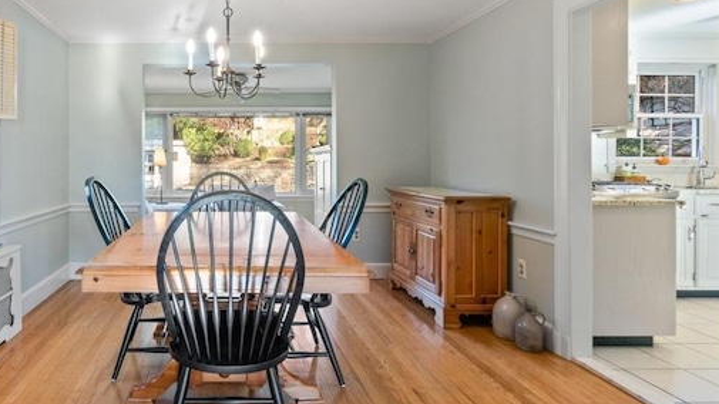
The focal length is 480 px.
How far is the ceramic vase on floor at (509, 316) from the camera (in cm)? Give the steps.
Edge pixels: (514, 294), (498, 337)
Actual size: about 30.1 cm
Apparent size = sqrt((514 - 498)^2 + (337 - 294)^2) = 46 px
Distance from the camera = focal length * actual size / apparent size = 480 * 30.1 / 46 = 314.1 cm
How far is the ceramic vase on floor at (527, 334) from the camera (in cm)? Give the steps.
Edge pixels: (529, 311), (529, 351)
Actual size: about 24.4 cm
Apparent size = 351 - 311 = 40 px
Distance from the camera = focal length * actual size / apparent size = 480 * 24.4 / 40 = 292.8 cm
